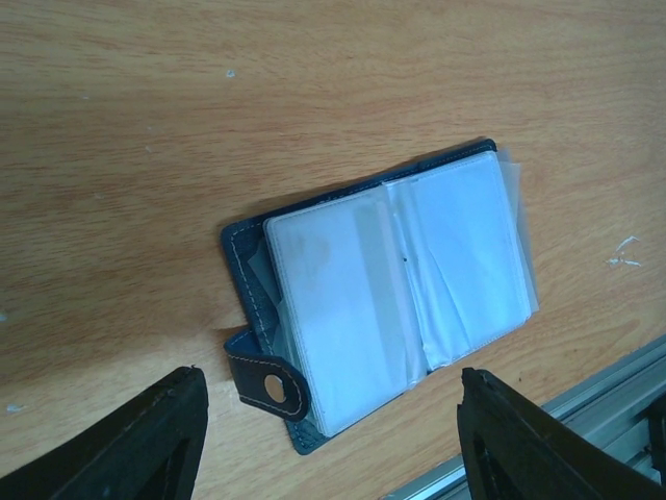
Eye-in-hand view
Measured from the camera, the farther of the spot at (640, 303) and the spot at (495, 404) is the spot at (640, 303).
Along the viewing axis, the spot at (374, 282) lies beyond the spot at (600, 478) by 12.6 cm.
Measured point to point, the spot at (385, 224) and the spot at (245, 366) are 8.6 cm apart.
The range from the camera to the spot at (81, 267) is 13.6 cm.
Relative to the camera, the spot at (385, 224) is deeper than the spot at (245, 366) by 4.3 cm.
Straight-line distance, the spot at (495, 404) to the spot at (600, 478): 2.6 cm.
